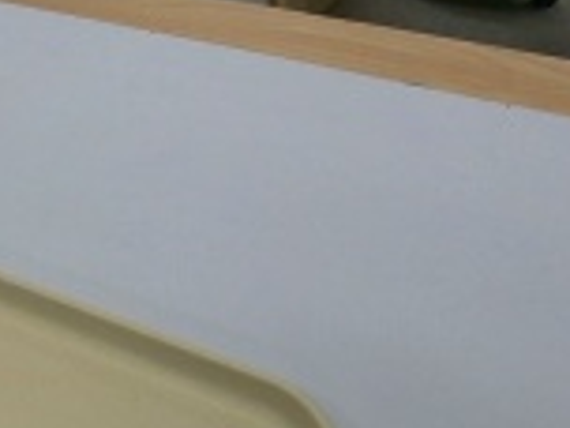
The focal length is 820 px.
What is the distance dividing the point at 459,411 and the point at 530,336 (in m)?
0.043

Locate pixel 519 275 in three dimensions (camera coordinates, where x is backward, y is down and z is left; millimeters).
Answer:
(-310, 23, -84)

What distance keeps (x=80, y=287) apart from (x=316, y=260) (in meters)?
0.089

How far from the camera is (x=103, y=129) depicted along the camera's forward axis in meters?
0.378

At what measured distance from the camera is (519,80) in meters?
0.440

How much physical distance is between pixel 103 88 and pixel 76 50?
0.045 meters

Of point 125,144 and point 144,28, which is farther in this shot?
point 144,28

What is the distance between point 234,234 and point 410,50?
19.2cm

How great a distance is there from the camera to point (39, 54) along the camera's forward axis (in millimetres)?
436

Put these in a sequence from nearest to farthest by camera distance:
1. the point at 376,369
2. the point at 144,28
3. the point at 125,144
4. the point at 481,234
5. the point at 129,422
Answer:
the point at 129,422, the point at 376,369, the point at 481,234, the point at 125,144, the point at 144,28

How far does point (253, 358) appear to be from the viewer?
0.899 ft

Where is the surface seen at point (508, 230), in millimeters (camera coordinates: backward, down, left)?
(-330, 7, -85)

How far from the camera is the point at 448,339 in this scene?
28.4 cm

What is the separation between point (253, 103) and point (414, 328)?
0.158 m

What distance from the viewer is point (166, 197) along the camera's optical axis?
1.116 feet

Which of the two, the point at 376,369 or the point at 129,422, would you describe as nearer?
the point at 129,422

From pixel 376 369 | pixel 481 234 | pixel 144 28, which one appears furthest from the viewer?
pixel 144 28

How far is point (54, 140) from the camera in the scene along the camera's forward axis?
0.370 metres

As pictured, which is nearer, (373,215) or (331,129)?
(373,215)

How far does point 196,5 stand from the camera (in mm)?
509

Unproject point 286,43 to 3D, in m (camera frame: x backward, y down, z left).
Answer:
(-0.470, -0.097, 0.001)

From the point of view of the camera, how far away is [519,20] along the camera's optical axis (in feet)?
5.481
